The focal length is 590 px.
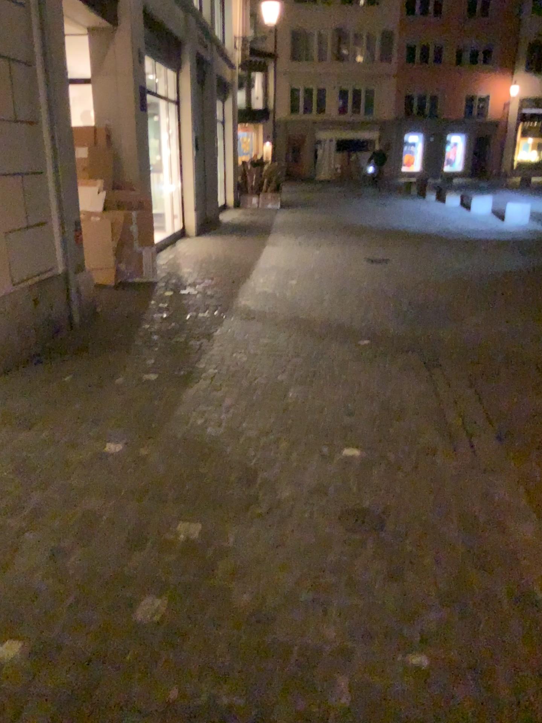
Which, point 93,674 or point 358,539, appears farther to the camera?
point 358,539

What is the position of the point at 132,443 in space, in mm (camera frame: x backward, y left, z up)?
(-2998, 691, -453)

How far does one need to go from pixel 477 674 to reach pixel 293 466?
1.29 m

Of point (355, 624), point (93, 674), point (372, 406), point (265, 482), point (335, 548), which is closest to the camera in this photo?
point (93, 674)

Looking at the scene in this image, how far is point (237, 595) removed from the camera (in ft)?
6.44

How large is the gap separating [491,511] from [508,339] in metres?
2.67

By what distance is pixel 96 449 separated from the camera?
2.92 meters

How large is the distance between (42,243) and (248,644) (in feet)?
11.4

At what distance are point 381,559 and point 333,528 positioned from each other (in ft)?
0.81

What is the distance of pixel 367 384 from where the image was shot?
3.92 metres

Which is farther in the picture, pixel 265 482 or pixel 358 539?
pixel 265 482

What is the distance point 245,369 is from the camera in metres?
4.08

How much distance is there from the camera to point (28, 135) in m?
4.09

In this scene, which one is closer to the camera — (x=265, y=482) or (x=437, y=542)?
(x=437, y=542)

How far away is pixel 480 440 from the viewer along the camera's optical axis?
315 centimetres

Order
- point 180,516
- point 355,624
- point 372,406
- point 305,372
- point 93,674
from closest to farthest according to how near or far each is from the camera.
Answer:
point 93,674
point 355,624
point 180,516
point 372,406
point 305,372

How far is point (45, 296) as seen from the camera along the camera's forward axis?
441cm

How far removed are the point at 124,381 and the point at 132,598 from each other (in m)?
2.06

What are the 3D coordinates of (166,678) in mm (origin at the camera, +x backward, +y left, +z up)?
(-1650, 287, -899)

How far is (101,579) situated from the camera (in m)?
2.01

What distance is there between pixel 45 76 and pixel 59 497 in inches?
125

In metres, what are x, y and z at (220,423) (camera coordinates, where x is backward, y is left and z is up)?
(-3.26, 0.27, -0.38)

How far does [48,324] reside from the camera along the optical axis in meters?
4.48
